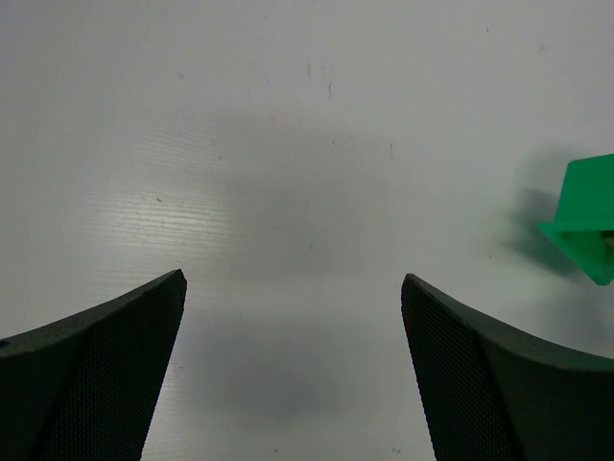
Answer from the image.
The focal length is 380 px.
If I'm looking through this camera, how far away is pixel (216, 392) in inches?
12.5
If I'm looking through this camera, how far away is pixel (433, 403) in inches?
4.3
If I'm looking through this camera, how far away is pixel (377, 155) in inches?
15.1
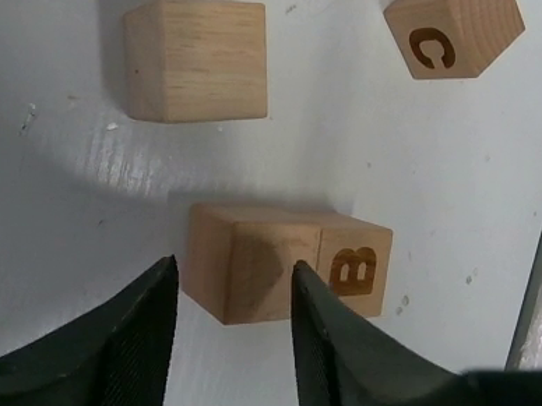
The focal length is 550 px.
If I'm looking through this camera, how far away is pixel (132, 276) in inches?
6.5
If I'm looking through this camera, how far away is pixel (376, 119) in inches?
8.0
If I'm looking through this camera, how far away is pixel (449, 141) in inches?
8.9
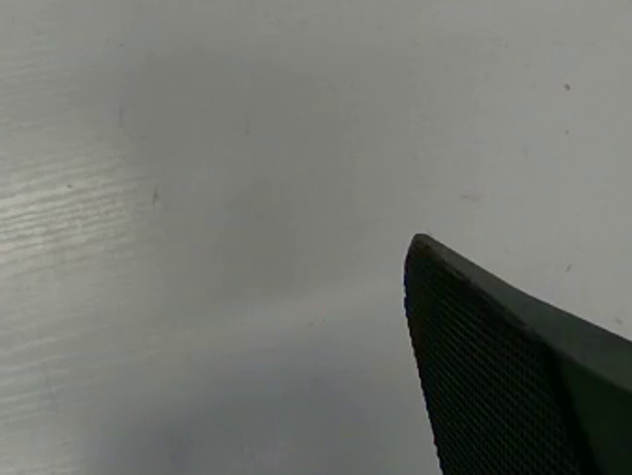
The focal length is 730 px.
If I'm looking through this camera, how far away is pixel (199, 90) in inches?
12.7
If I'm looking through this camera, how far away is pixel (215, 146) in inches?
12.7
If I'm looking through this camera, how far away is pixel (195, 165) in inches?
12.6
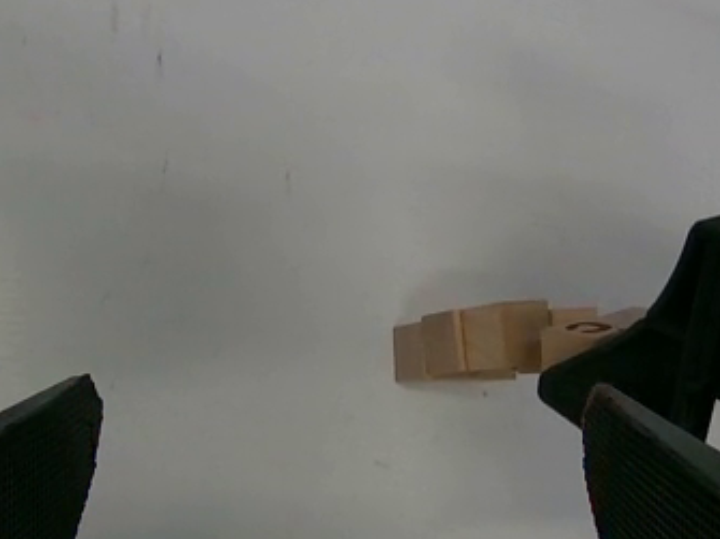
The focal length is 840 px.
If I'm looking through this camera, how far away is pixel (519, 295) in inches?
19.7
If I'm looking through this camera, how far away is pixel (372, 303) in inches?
17.8
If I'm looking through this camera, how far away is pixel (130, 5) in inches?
16.4
